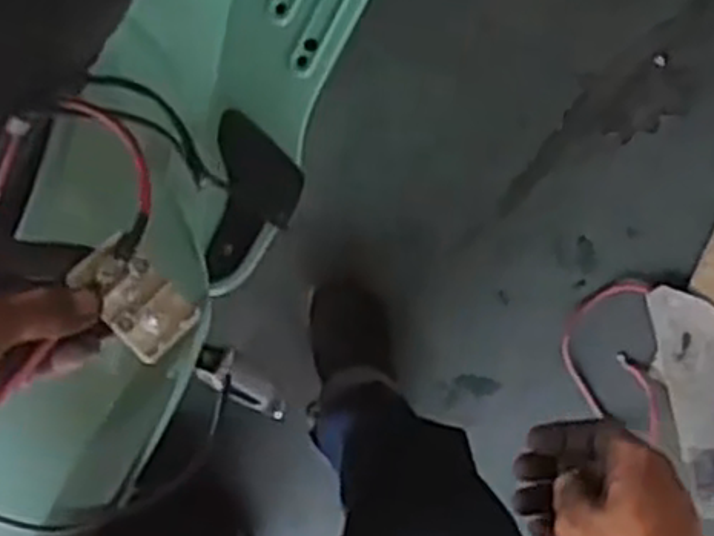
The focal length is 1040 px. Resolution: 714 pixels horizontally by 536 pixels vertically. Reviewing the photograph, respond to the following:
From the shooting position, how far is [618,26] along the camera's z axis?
4.313ft

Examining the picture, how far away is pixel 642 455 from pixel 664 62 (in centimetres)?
94.5

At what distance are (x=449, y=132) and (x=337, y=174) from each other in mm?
156

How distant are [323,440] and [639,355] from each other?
1.429 ft

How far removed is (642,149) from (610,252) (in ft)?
0.46

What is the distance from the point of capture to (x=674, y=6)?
131.6 centimetres

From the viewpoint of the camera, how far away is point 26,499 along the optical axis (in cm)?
61.3

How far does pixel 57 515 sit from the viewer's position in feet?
2.05

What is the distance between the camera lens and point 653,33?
1320 mm

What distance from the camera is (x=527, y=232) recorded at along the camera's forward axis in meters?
1.34

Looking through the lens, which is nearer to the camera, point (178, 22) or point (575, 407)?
point (178, 22)

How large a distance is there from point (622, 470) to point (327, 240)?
829 mm

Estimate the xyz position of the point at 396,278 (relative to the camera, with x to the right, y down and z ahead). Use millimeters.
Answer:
(54, 14, 1318)

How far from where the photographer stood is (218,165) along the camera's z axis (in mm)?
908

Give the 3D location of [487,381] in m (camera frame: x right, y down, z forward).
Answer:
(0.173, 0.148, 1.339)

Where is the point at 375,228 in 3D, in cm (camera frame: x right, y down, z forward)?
(2.6, -5.0, 130.3)

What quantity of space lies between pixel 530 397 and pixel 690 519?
0.88 metres

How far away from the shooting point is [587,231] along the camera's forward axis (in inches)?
52.80

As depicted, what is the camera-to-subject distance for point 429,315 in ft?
4.36

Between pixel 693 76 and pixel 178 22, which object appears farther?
pixel 693 76
